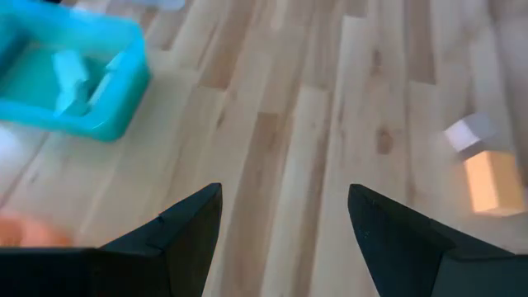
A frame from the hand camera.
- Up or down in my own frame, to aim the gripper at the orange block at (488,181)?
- down
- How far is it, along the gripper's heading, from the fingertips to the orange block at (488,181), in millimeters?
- around 148 millimeters
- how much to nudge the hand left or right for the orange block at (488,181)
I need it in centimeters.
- 21.7 centimeters right
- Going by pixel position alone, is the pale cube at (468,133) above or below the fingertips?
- above
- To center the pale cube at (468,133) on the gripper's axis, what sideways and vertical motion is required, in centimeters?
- 21.1 centimeters right, 2.5 centimeters down
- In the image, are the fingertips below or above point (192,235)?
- above
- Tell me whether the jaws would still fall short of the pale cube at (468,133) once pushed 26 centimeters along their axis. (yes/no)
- no
